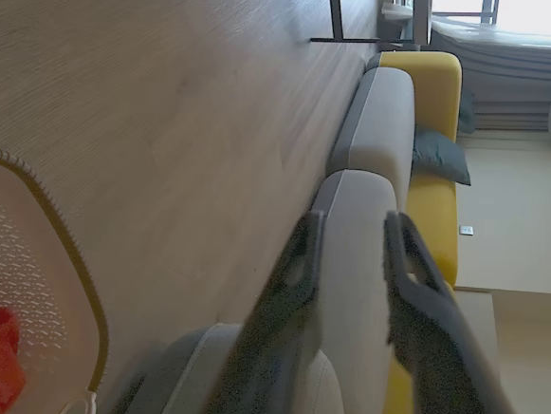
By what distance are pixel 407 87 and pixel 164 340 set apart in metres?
2.135

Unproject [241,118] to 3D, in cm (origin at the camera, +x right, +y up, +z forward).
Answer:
(-8.7, 23.2, 123.7)

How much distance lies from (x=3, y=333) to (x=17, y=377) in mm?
44

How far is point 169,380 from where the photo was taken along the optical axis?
0.801m

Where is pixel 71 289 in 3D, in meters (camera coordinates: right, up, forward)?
(-0.202, -0.081, 0.527)

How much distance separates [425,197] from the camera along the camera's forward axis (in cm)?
264.5

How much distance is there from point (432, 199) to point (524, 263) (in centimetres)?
67.4

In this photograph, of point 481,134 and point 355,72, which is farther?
point 481,134

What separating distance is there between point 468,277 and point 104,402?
2211 millimetres

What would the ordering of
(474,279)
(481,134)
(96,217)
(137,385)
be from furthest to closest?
(481,134) → (474,279) → (137,385) → (96,217)

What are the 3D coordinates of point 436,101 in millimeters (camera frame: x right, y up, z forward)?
(1052, 699, 2919)

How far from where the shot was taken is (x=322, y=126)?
2.042 m

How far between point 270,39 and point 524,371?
2.218 meters

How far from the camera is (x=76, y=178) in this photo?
2.375ft

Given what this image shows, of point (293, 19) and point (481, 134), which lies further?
point (481, 134)

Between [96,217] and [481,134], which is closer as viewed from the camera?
[96,217]

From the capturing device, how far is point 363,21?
2.850 m

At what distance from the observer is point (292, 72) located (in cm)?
159.8

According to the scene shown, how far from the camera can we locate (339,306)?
1.400 meters

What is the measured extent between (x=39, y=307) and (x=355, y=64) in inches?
94.29

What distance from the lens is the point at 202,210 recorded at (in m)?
1.093

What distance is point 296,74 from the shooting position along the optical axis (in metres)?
1.641

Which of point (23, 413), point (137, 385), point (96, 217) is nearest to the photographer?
point (23, 413)
